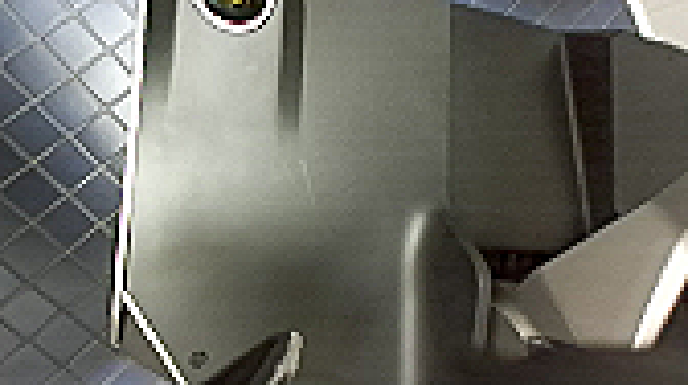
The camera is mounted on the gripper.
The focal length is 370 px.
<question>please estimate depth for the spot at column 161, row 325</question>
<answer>about 21.8 cm</answer>
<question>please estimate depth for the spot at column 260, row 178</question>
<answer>about 24.2 cm</answer>
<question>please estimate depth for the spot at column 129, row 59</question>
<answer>about 47.2 cm</answer>
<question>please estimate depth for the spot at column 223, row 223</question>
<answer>about 23.2 cm</answer>
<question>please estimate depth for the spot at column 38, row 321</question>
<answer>about 46.2 cm</answer>
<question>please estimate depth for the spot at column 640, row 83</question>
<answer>about 37.6 cm</answer>
